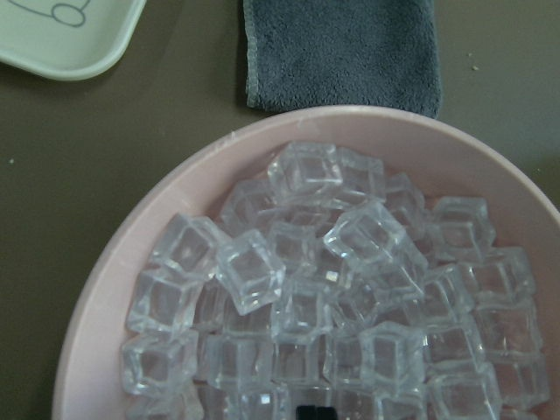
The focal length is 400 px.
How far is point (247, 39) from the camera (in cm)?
23.8
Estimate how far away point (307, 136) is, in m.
0.159
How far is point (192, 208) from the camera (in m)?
0.161
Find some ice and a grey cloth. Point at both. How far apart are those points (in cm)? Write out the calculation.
Ice: at (251, 271), depth ≈ 16.8 cm
Grey cloth: at (318, 52), depth ≈ 24.7 cm
Gap across the image ≈ 12.7 cm
Depth gap = 24.7 - 16.8 = 7.9 cm
Straight-line distance = sqrt(gap across the image^2 + depth gap^2) = sqrt(12.7^2 + 7.9^2) = 15.0 cm
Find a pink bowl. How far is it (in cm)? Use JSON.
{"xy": [448, 162], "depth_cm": 17.1}
